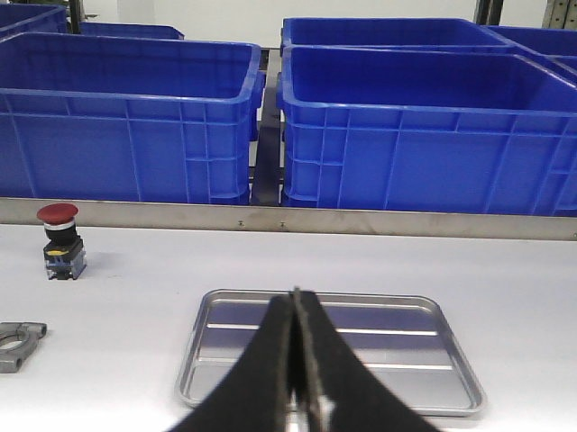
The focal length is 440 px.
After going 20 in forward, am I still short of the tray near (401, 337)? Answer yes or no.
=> no
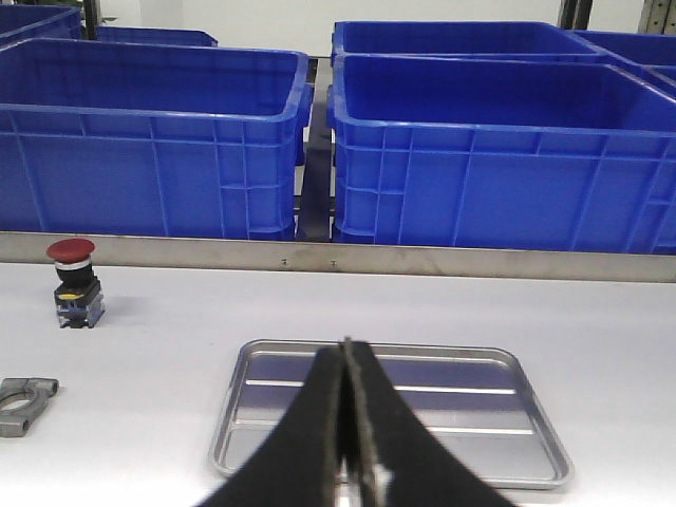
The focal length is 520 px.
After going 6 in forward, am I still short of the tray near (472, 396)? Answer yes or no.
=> yes
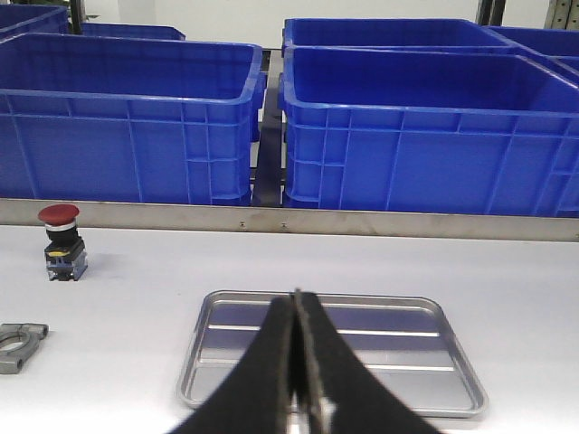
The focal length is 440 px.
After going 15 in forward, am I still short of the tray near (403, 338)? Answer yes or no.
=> no
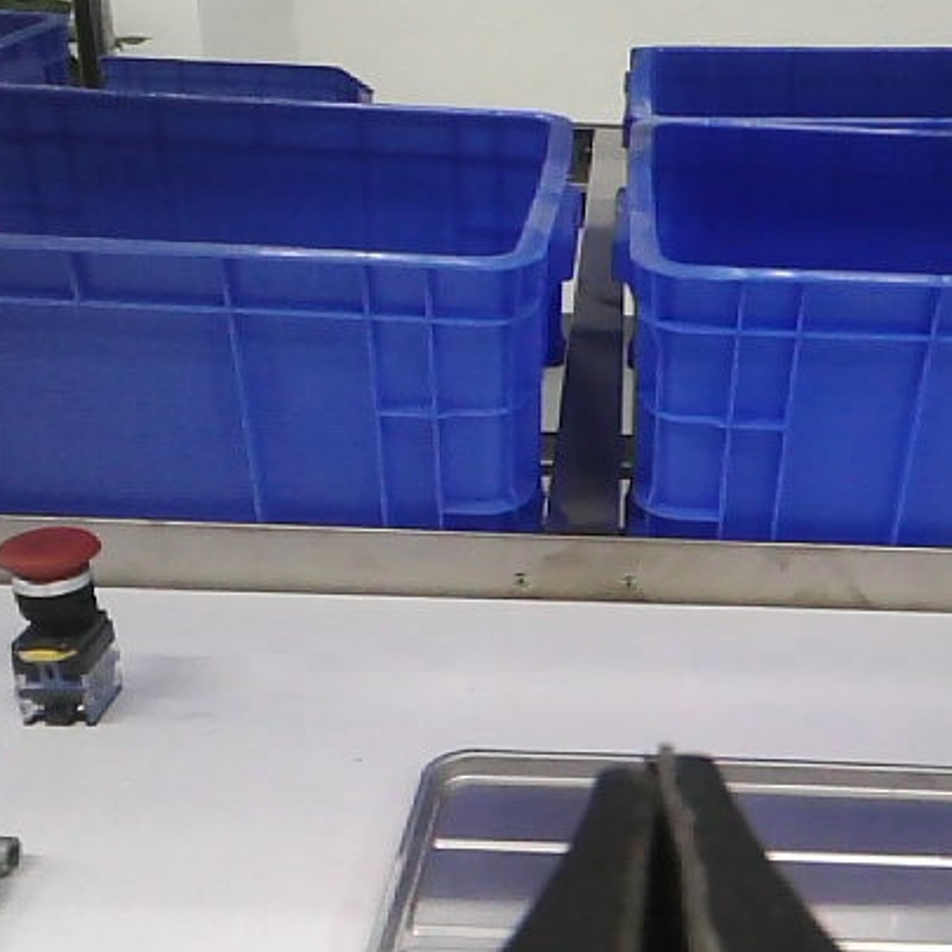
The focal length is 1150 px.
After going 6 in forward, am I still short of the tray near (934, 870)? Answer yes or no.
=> yes
